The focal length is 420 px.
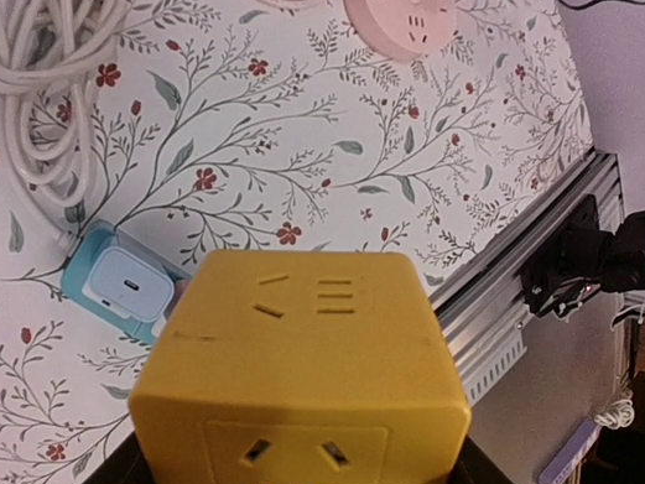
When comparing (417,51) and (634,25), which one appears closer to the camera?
(417,51)

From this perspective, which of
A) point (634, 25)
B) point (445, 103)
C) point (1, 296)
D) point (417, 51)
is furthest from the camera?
point (634, 25)

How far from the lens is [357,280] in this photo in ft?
0.326

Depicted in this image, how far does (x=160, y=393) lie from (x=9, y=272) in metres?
0.233

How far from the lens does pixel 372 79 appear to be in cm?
32.4

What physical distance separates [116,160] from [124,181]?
1.4 cm

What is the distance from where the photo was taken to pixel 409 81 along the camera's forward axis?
342mm

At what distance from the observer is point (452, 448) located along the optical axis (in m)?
0.066

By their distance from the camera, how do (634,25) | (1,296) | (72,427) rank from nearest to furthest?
(1,296) → (72,427) → (634,25)

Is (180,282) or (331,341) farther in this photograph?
(180,282)

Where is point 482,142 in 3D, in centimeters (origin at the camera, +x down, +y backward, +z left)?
(-9.7, -39.5, -16.1)

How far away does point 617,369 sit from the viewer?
2.299ft

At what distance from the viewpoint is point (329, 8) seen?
29.7 cm

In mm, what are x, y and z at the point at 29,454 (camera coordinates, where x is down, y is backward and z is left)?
(163, -234, 213)

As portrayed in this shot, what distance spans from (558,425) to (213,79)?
0.714 meters

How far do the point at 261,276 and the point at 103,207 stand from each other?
193 mm

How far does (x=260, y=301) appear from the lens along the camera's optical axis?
8.9cm

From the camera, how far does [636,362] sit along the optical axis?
29.06 inches

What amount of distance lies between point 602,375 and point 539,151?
499 mm

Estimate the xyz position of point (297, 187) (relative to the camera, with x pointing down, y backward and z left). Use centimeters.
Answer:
(-4.0, -30.6, 1.8)

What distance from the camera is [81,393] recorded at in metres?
0.250

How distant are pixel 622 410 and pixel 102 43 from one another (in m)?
0.986
